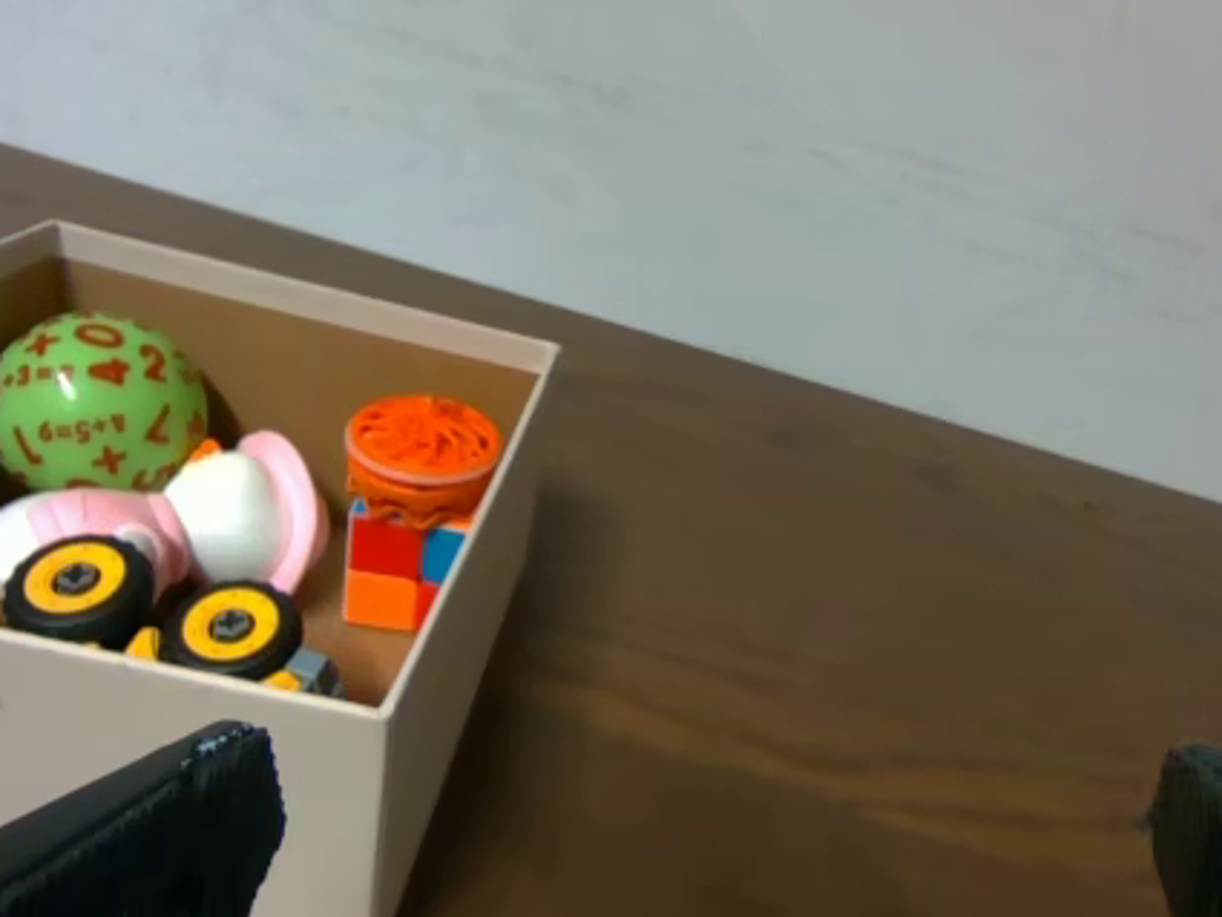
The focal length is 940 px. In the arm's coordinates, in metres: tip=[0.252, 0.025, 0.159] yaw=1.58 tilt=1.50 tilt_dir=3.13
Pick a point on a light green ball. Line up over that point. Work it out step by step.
Light green ball: at (93, 395)
Spot straight below the gripper: below the image
Gap right in the image ≈ -0.181 m
Gap up in the image ≈ 0.197 m
Image right, in the arm's axes = (cos(yaw), sin(yaw)) = (cos(1.58), sin(1.58)) = (-0.009, 1.000)
Image up, in the arm's axes = (-sin(yaw), cos(yaw)) = (-1.000, -0.009)
Move = gap right * image right + gap up * image up = -0.181 * (-0.009, 1.000) + 0.197 * (-1.000, -0.009) = (-0.195, -0.183) m
New position = tip + move = (0.252, 0.025) + (-0.195, -0.183) = (0.057, -0.158) m
Distance to move = sqrt((-0.195)^2 + (-0.183)^2) = 0.267 m
Lined up before moving (within 0.02 m)? 0.267 >= 0.02, so no
